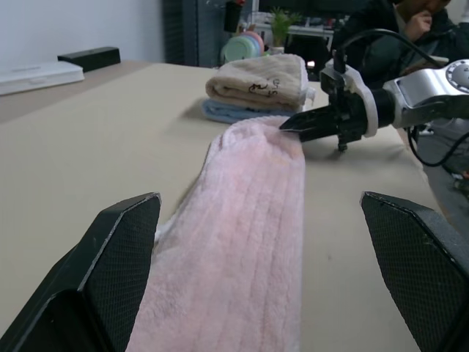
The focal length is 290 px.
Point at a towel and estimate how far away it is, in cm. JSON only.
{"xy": [223, 290], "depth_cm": 19.1}
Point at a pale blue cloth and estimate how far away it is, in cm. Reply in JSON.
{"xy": [217, 111], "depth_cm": 47.2}
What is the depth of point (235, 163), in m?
0.327
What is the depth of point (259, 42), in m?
1.406
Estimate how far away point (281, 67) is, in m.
0.475
